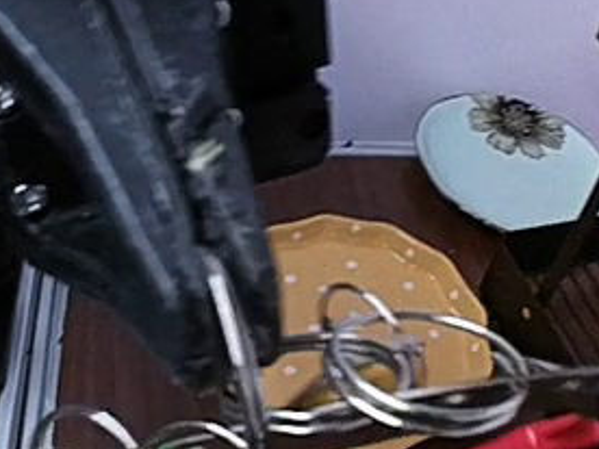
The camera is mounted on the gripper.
- point 498,291 depth from viewpoint: 0.51 m
- measured depth of point 126,70: 0.09 m
- sensor-to-point 445,196 distance: 0.60 m
- depth of point 352,44: 0.65 m
- far object point 537,352 vs point 196,224: point 537,352
- point 92,259 range from camera: 0.11 m
